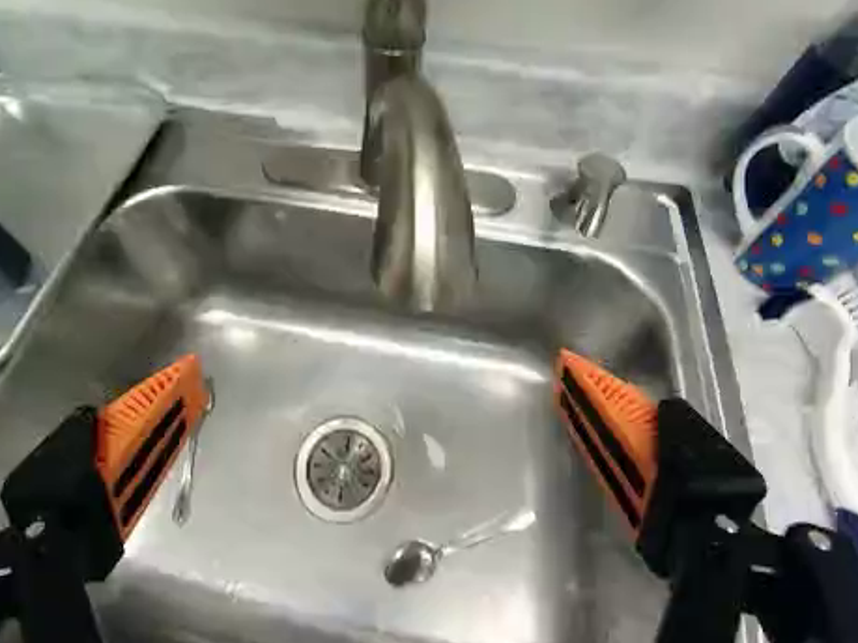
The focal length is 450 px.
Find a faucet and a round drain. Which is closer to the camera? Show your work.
Faucet: pixel (423, 253), depth ≈ 20.1 cm
Round drain: pixel (344, 458), depth ≈ 52.1 cm
Comparison: 20.1 < 52.1
Answer: faucet
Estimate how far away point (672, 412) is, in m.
0.121
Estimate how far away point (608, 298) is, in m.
0.434
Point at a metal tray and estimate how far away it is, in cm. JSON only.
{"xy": [42, 150], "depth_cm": 48.8}
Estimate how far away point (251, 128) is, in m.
0.501
